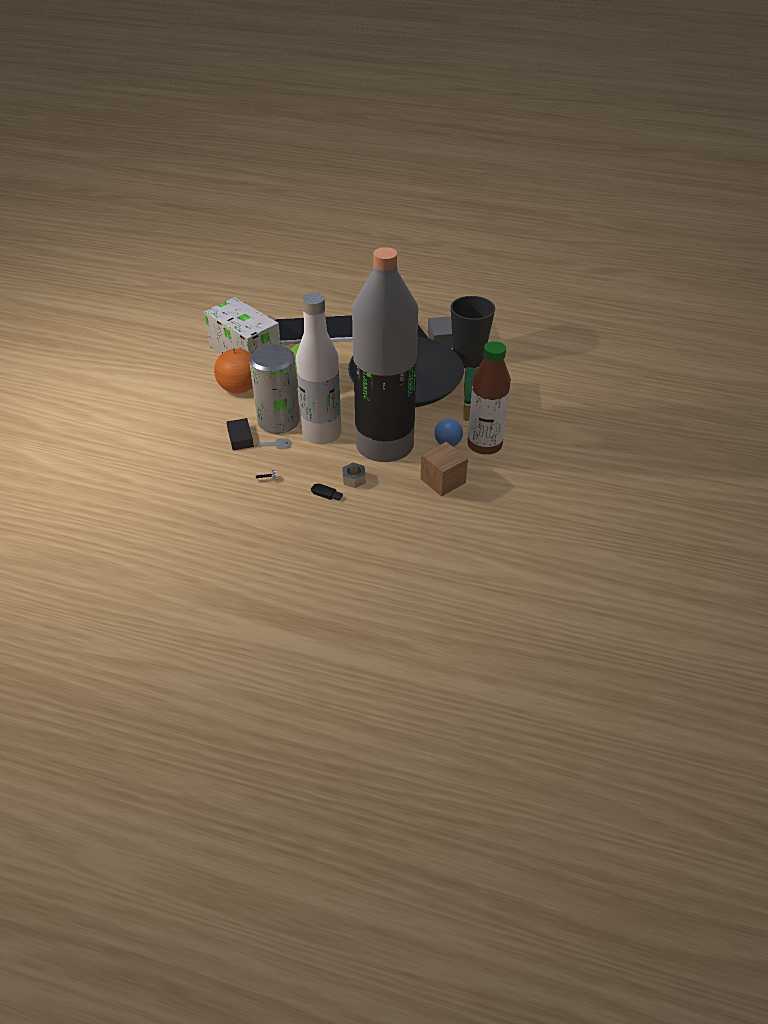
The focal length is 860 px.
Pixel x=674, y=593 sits 1.09 m from the camera.
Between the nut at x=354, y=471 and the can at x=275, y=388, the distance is 0.17 m.
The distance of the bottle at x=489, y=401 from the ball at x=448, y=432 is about 0.08 m.
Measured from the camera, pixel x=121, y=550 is 1.14 m away.
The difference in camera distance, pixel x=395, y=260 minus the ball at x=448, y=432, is -0.18 m.
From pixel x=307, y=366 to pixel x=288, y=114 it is 1.35 m.
